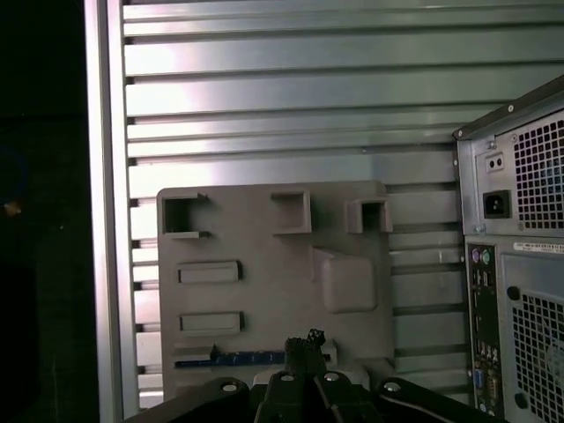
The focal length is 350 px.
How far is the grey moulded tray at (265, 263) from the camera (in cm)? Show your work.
Real size ≈ 21.7 cm
Opposite edges: (159, 293), (389, 284)
Size in pixels = sqrt((389 - 159)^2 + (293 - 284)^2) = 230 px
Depth = focal length * real size / size in pixels = 350 * 21.7 / 230 = 33.0 cm
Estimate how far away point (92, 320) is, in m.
1.125
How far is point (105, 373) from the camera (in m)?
0.327
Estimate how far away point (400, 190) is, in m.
0.341
